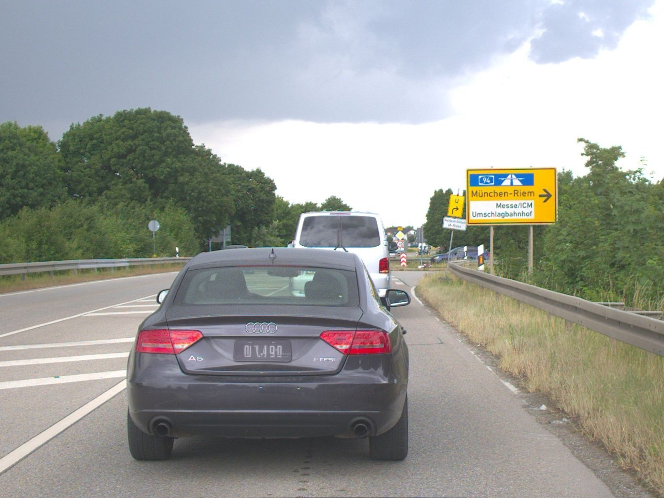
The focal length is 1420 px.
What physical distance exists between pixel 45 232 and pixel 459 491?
4776 centimetres

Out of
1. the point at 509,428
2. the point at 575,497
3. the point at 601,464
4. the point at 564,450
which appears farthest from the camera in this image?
the point at 509,428

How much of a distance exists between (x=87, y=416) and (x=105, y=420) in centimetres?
32

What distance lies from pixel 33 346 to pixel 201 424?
36.1ft

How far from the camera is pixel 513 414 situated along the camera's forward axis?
11.9 meters

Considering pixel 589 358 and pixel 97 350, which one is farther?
pixel 97 350

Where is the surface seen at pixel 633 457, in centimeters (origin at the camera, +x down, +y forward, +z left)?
(135, 923, -196)

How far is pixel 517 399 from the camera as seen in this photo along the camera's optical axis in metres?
13.0

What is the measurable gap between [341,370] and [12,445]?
3121 millimetres

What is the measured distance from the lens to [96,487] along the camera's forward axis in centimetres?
859

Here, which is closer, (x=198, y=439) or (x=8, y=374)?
(x=198, y=439)

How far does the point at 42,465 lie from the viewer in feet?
30.7

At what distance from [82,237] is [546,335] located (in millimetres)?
45236

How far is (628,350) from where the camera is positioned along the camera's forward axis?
46.0ft

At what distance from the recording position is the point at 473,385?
46.8 feet

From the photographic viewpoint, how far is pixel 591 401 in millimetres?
11568

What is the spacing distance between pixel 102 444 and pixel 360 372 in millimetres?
2713

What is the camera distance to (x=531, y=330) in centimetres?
1897

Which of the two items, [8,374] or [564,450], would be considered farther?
[8,374]

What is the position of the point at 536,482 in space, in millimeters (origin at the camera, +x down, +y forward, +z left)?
(1431, 8749, -1260)

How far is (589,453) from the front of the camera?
9.82 m

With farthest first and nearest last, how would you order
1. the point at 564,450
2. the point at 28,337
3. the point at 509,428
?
1. the point at 28,337
2. the point at 509,428
3. the point at 564,450

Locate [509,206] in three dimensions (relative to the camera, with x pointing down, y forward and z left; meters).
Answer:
(-1.12, 37.46, -4.68)
